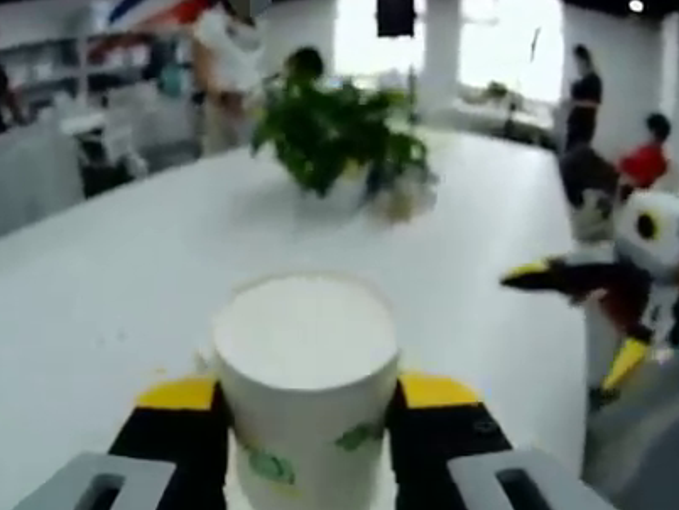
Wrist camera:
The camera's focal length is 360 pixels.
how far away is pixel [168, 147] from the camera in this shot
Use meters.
Somewhere near 2.491 meters.
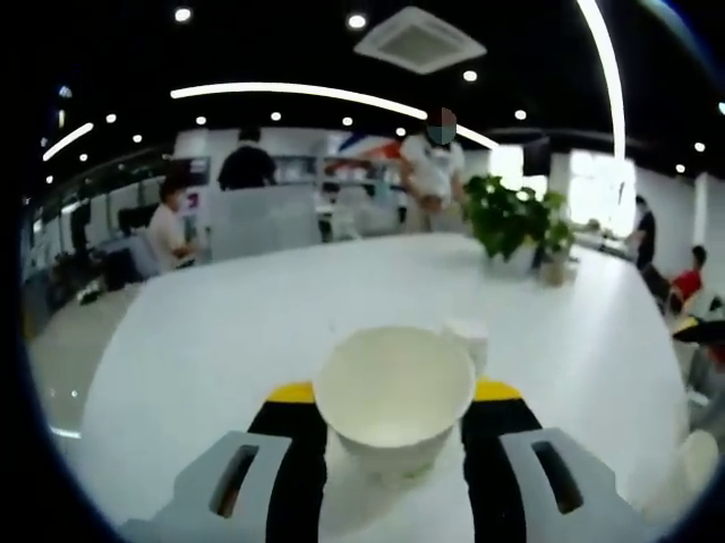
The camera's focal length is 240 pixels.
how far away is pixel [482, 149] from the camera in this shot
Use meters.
Somewhere near 4.926 meters.
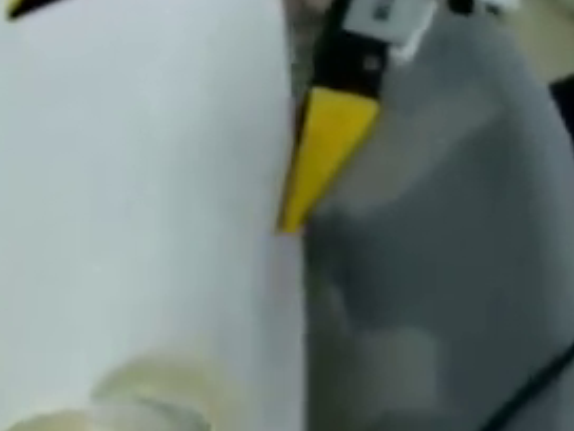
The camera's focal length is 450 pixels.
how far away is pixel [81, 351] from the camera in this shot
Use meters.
Somewhere near 0.251 meters.
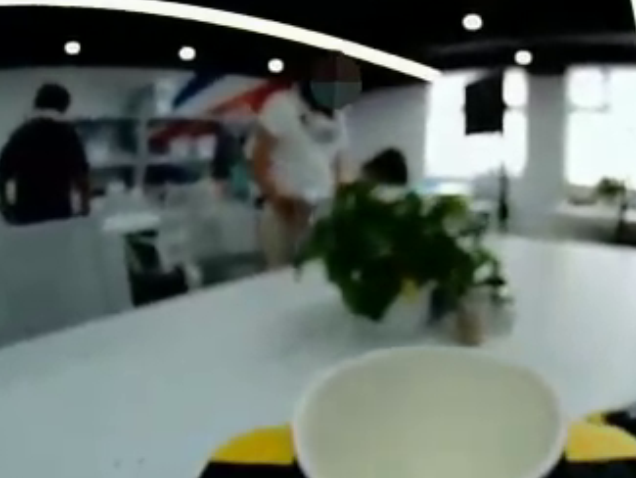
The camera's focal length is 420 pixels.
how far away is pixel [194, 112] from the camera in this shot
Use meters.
Somewhere near 5.249 meters.
